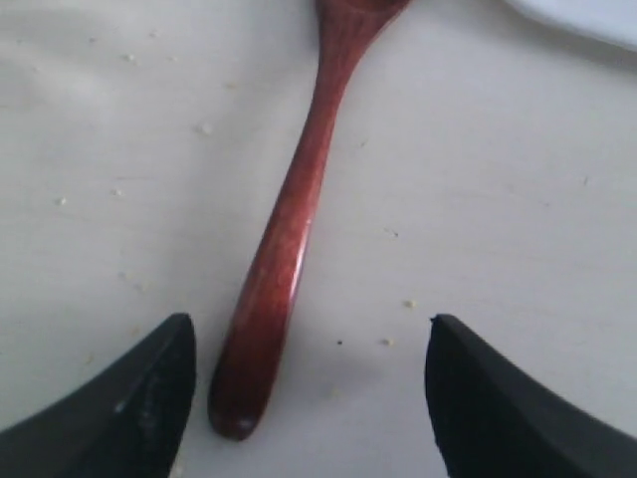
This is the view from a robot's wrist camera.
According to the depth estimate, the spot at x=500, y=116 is 16.3 cm from the camera.
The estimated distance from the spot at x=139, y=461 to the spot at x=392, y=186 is 10.1 cm.
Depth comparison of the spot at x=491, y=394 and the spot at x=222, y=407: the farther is the spot at x=222, y=407.
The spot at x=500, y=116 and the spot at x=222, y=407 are 12.4 cm apart.
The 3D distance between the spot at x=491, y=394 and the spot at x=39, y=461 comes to 6.8 cm.
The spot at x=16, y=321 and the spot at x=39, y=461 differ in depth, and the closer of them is the spot at x=39, y=461.
